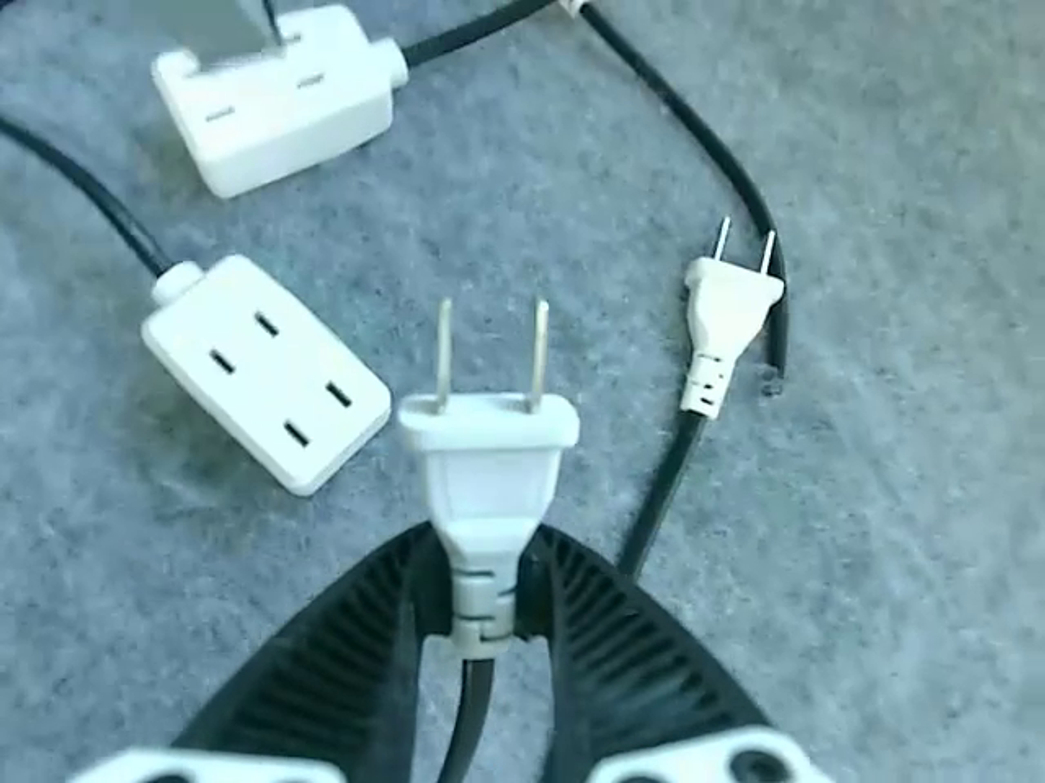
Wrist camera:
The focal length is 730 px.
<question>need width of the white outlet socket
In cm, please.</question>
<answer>From the image, the width of the white outlet socket is estimated at 3.0 cm.</answer>
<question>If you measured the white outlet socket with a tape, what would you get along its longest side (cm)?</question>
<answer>The physical length of the white outlet socket comes to roughly 5.7 cm.</answer>
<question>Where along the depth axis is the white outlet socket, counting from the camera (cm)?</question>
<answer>Judging by eye, the white outlet socket is 15.7 cm from the camera.</answer>
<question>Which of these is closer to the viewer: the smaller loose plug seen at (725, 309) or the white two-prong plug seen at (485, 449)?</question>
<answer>Between the smaller loose plug seen at (725, 309) and the white two-prong plug seen at (485, 449), the one more in the foreground is the white two-prong plug.</answer>
